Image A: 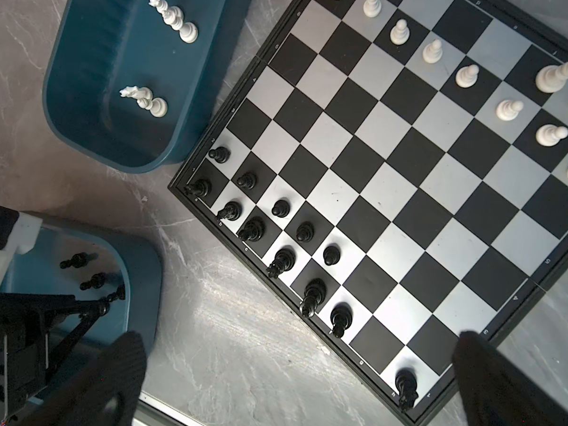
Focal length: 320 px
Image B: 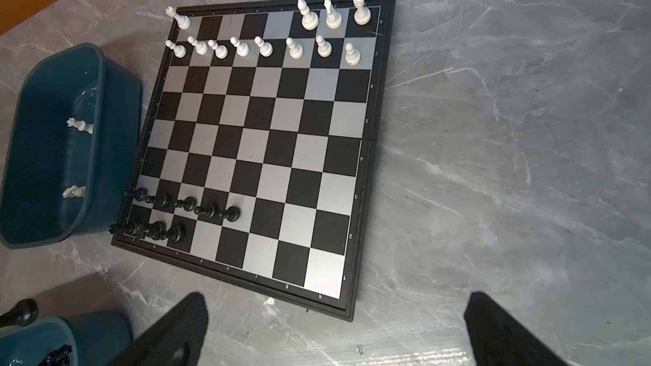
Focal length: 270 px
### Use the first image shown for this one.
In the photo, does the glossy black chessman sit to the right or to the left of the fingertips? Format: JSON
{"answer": "right"}

